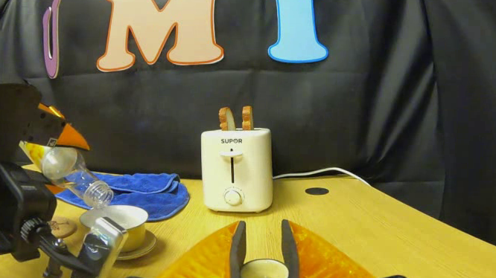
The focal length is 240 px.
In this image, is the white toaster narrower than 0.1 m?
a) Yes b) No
b) No
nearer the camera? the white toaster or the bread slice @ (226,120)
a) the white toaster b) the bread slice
a) the white toaster
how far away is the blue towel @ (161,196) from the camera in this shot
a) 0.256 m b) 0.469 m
b) 0.469 m
